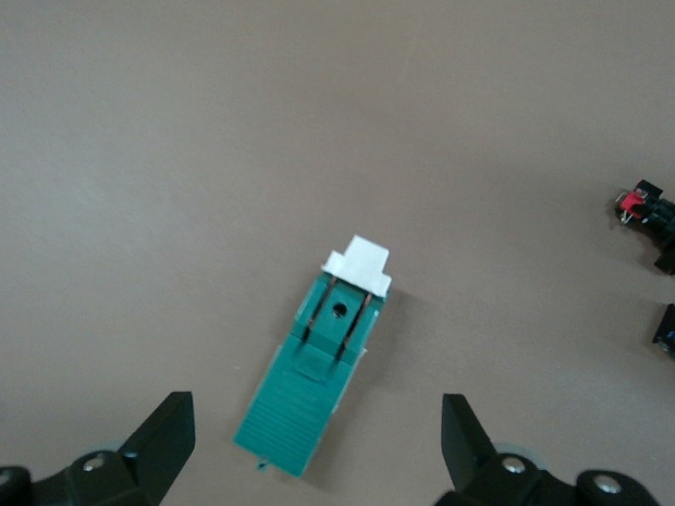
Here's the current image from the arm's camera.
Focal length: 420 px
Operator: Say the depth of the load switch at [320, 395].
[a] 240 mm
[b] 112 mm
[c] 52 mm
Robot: [a] 240 mm
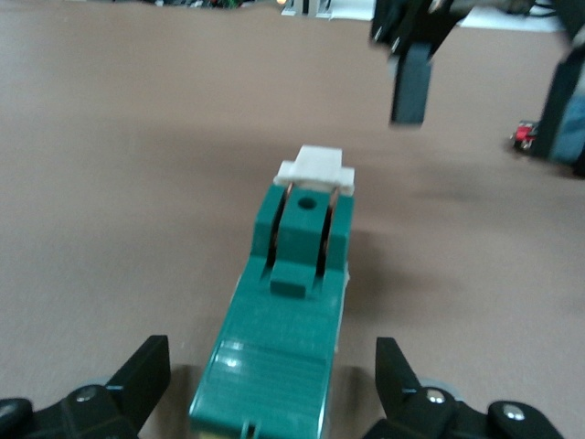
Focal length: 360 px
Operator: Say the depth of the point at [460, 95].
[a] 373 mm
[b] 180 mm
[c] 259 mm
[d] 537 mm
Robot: [a] 373 mm
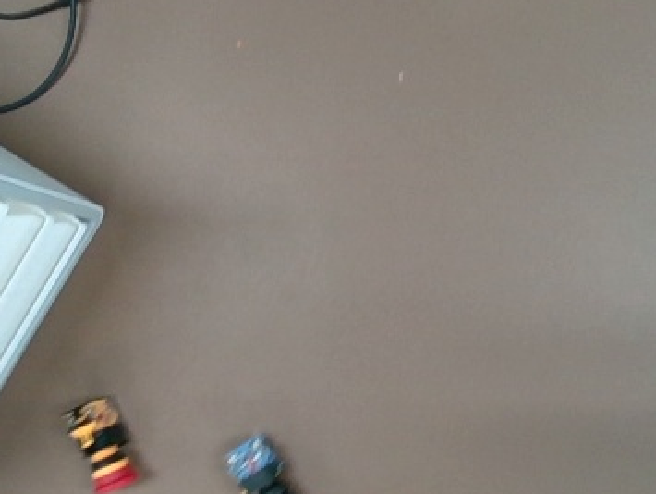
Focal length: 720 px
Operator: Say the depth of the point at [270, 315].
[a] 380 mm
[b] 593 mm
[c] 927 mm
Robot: [b] 593 mm
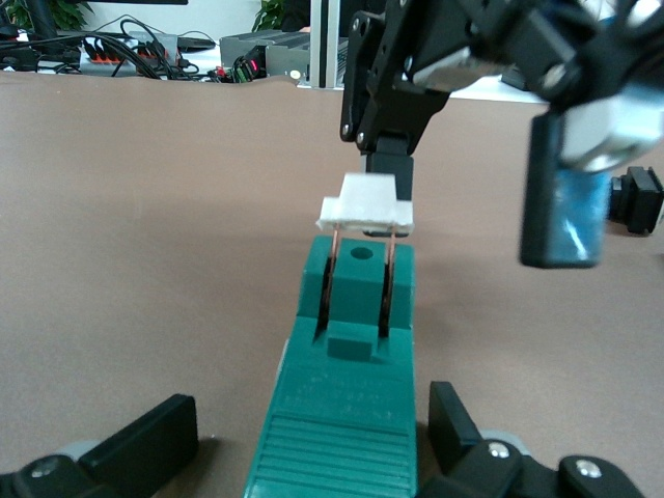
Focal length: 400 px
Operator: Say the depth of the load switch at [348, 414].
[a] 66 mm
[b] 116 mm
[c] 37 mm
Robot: [b] 116 mm
